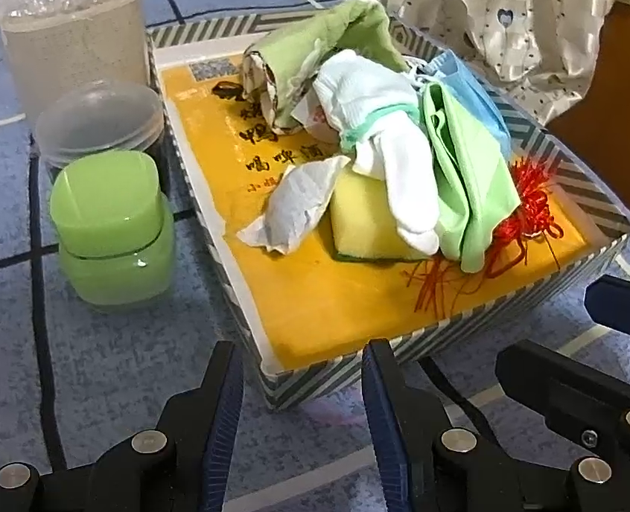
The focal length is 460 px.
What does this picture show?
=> A gripper is over a blue patterned cloth with a striped box holding cloths, a sponge and other small items, with containers beside it.
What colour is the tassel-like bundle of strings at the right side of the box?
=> The bundle of strings is red.
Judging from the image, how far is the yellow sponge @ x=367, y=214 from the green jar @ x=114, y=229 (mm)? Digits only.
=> 117
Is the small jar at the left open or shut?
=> Shut, with its lid on.
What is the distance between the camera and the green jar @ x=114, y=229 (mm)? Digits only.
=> 165
